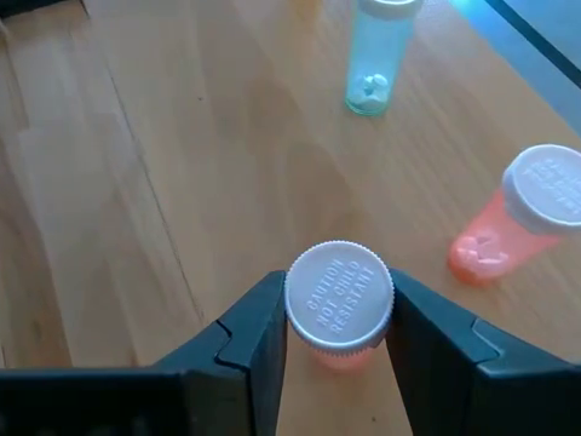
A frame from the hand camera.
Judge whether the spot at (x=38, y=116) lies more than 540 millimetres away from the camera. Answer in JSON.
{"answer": false}
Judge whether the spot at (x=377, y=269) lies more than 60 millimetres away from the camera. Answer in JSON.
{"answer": true}
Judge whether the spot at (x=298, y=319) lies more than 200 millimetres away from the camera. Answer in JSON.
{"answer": false}
